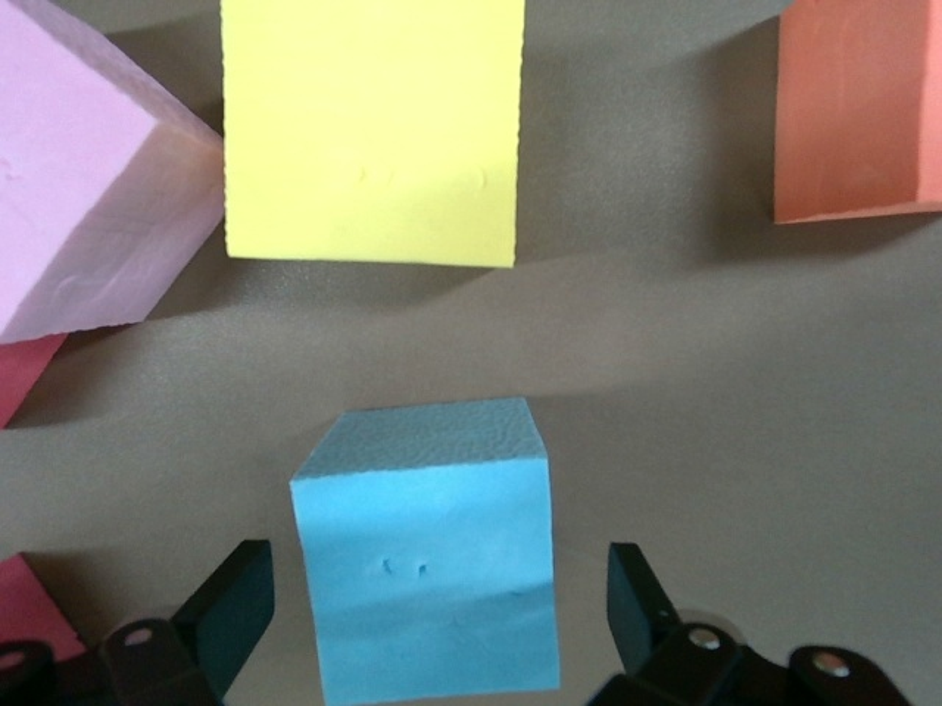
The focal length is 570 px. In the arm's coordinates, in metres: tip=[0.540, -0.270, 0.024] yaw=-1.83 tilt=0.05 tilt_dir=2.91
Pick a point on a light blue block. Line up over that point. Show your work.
Light blue block: at (427, 552)
Where the gripper would land: (439, 574)
Offset right in the image ≈ -0.001 m
Offset up in the image ≈ 0.022 m
Image right, in the arm's axes = (cos(yaw), sin(yaw)) = (cos(-1.83), sin(-1.83)) = (-0.256, -0.967)
Image up, in the arm's axes = (-sin(yaw), cos(yaw)) = (0.967, -0.256)
Move = offset right × image right + offset up × image up = -0.001 × (-0.256, -0.967) + 0.022 × (0.967, -0.256) = (0.022, -0.005) m
New position = tip + move = (0.540, -0.270) + (0.022, -0.005) = (0.562, -0.275) m
Distance to move = √(0.022² + (-0.005)²) = 0.023 m
Lined up before moving (within 0.02 m)? 0.023 ≥ 0.02, so no
